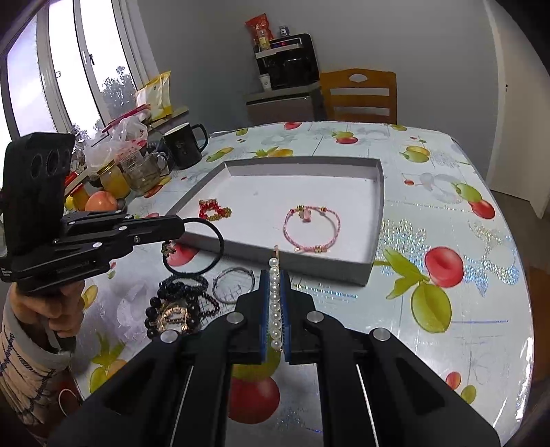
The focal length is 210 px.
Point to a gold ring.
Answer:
[175, 309]

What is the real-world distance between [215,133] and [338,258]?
2.282 ft

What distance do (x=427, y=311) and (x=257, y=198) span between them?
0.280 metres

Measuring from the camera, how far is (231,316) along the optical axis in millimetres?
79

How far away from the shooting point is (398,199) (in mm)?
256

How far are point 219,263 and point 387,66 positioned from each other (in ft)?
4.561

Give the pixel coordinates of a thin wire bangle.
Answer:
[233, 283]

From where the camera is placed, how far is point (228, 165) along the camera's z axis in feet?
1.335

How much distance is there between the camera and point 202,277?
0.769 ft

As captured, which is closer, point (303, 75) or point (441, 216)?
point (441, 216)

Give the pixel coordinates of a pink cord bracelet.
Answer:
[312, 228]

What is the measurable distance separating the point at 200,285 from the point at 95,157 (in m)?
0.563

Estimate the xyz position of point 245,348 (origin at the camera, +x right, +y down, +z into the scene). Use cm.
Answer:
(-0.9, 4.4, 6.6)

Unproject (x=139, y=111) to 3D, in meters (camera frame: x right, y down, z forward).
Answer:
(-0.704, -0.604, 0.837)

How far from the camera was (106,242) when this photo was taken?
4.36 inches

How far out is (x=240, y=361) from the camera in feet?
0.217

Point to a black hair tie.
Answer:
(199, 247)

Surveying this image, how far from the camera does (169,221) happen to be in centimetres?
15.0

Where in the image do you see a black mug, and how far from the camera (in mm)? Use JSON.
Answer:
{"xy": [183, 145], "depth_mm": 506}

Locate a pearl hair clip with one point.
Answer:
(275, 299)

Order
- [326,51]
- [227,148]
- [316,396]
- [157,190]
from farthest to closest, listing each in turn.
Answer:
1. [326,51]
2. [227,148]
3. [157,190]
4. [316,396]

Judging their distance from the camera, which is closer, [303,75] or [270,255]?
[270,255]

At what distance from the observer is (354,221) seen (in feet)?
0.805
